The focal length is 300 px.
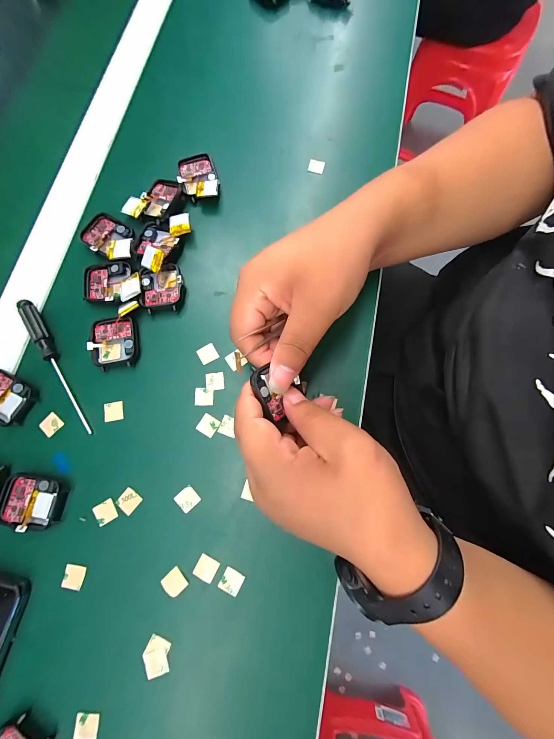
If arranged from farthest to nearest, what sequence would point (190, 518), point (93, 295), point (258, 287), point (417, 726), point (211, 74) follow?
point (417, 726) → point (211, 74) → point (93, 295) → point (190, 518) → point (258, 287)

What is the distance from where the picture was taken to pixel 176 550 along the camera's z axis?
8.90 inches

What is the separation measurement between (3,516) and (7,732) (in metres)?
0.13

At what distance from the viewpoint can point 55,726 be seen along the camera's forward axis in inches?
7.91

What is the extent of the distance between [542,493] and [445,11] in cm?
107.8

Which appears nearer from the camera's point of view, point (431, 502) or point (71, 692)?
point (71, 692)

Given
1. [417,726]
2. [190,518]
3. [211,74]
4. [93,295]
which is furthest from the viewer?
[417,726]

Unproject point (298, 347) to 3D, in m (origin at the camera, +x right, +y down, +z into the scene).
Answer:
(0.014, -0.014, 0.196)

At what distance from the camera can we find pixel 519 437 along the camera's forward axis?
0.22 meters

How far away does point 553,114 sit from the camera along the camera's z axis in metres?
0.24

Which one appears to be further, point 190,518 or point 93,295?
point 93,295

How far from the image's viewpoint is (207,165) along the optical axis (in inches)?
11.74

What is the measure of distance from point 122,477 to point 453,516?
31.2cm

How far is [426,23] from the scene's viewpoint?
0.73 metres

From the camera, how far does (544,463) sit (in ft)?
0.68

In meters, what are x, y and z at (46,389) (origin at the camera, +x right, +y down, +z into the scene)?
(-0.195, 0.017, 0.253)

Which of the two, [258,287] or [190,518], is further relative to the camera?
[190,518]

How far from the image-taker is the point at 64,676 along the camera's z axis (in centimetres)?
20.8

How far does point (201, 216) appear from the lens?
0.984ft

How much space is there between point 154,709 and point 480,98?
4.558 feet

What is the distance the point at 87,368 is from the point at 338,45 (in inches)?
17.91

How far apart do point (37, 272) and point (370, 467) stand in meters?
0.33

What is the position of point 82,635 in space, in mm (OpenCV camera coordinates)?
(-139, 189, 213)
